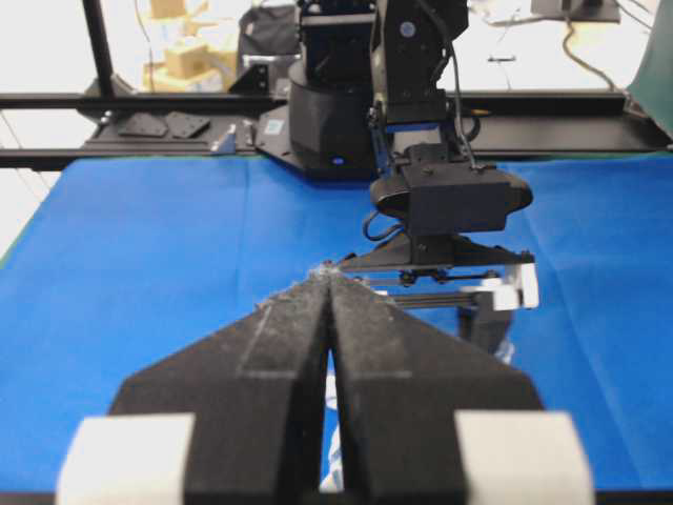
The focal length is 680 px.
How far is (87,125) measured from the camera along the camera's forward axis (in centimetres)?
91.2

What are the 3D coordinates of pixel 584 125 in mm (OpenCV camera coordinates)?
(330, -180, 895)

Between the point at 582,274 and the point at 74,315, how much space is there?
451 mm

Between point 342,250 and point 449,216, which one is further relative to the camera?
point 342,250

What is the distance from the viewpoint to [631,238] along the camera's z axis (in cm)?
67.4

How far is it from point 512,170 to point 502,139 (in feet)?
0.29

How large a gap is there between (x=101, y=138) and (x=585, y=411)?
0.64m

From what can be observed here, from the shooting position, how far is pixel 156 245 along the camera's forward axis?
66.0 cm

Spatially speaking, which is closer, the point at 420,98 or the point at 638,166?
the point at 420,98

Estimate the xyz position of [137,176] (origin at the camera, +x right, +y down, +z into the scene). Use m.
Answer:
(-0.219, -0.098, 0.769)

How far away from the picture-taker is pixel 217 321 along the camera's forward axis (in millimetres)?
571

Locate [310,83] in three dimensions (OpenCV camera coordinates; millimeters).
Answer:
(-23, -195, 741)

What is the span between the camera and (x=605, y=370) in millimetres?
527

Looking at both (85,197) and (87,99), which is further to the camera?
(87,99)

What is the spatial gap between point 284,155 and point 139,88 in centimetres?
31.3

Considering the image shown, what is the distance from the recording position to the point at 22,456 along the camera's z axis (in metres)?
0.46

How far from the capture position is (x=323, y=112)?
741mm

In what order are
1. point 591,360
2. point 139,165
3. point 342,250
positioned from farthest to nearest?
point 139,165, point 342,250, point 591,360

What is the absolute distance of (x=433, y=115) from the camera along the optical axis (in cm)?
45.9

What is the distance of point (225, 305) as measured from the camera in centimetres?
58.7

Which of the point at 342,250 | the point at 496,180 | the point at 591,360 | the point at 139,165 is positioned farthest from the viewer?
the point at 139,165

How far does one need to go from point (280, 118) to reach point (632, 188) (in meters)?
0.42

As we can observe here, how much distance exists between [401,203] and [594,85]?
792 mm
